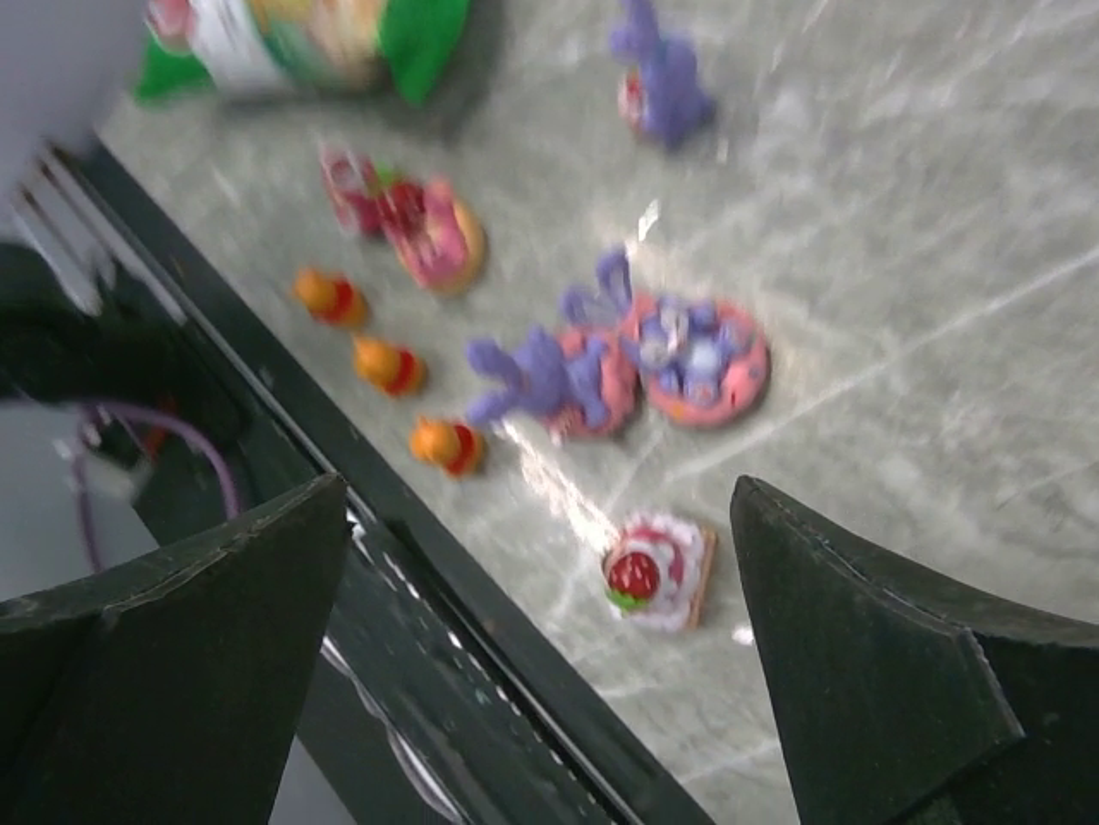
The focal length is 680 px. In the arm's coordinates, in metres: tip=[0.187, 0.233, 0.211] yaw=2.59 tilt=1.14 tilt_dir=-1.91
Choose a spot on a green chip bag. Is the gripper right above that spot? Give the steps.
Green chip bag: at (234, 47)
Spot straight below the gripper: (726, 529)
Gap right in the picture ≈ -0.280 m
Gap up in the picture ≈ 0.307 m
Picture right, in the arm's axes = (cos(yaw), sin(yaw)) = (cos(2.59), sin(2.59)) = (-0.852, 0.524)
Picture up, in the arm's axes = (-sin(yaw), cos(yaw)) = (-0.524, -0.852)
Move = gap right × picture right + gap up × picture up = -0.280 × (-0.852, 0.524) + 0.307 × (-0.524, -0.852) = (0.078, -0.408) m
New position = tip + move = (0.187, 0.233) + (0.078, -0.408) = (0.265, -0.175) m
Length of the move = √(0.078² + (-0.408)²) = 0.415 m
Lined up (within 0.02 m)? 0.415 ≥ 0.02, so no
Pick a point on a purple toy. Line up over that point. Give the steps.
Purple toy: at (665, 103)
Spot straight below the gripper: (726, 529)
Gap right in the picture ≈ -0.010 m
Gap up in the picture ≈ 0.207 m
Picture right, in the arm's axes = (cos(yaw), sin(yaw)) = (cos(2.59), sin(2.59)) = (-0.852, 0.524)
Picture up, in the arm's axes = (-sin(yaw), cos(yaw)) = (-0.524, -0.852)
Move = gap right × picture right + gap up × picture up = -0.010 × (-0.852, 0.524) + 0.207 × (-0.524, -0.852) = (-0.100, -0.182) m
New position = tip + move = (0.187, 0.233) + (-0.100, -0.182) = (0.087, 0.051) m
Length of the move = √((-0.100)² + (-0.182)²) = 0.208 m
Lined up before the move (within 0.02 m)? 0.208 ≥ 0.02, so no
